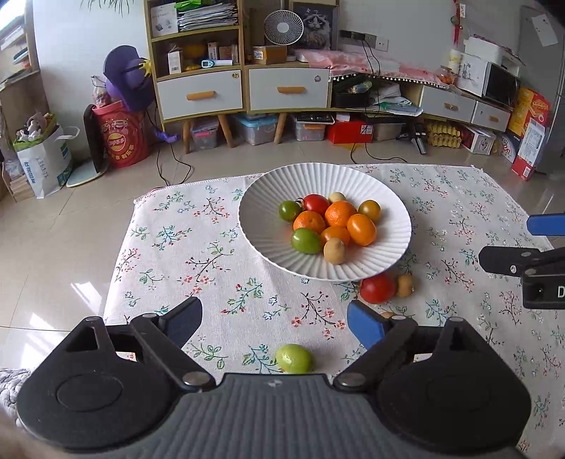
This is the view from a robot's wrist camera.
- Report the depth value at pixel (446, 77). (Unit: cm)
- Somewhere near 112.4 centimetres.
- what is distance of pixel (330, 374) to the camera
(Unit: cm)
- 21.6 centimetres from the camera.
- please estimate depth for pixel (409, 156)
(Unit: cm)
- About 120.5 centimetres.
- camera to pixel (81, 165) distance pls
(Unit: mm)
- That's 1180 millimetres.
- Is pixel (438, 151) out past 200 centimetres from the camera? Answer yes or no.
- no
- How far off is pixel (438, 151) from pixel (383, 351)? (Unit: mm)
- They're about 1657 millimetres apart.
